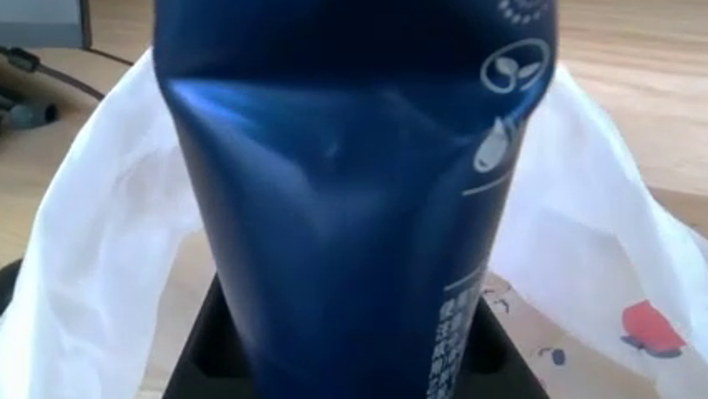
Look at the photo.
Of the spot at pixel (x=655, y=7) and the spot at pixel (x=678, y=328), the one farther from the camera is the spot at pixel (x=655, y=7).
From where the picture was taken, the spot at pixel (x=346, y=341) is about 5.8 cm away.
The distance between the lens and the spot at pixel (x=632, y=198) is 24.9 cm.
The spot at pixel (x=19, y=182) lies at roughly 40.2 cm from the camera.
The distance from the camera to the spot at pixel (x=627, y=220) is 25.1 cm.
